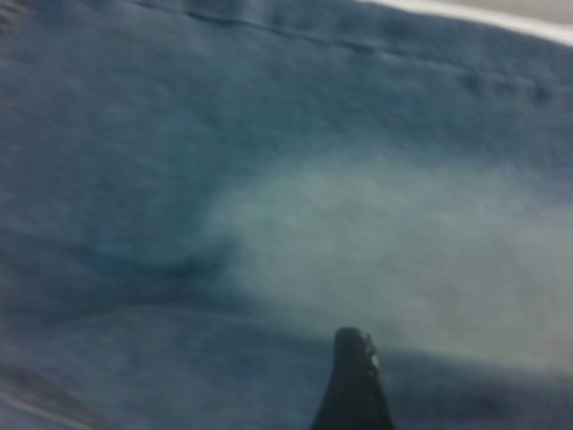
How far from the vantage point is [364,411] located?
3.52 inches
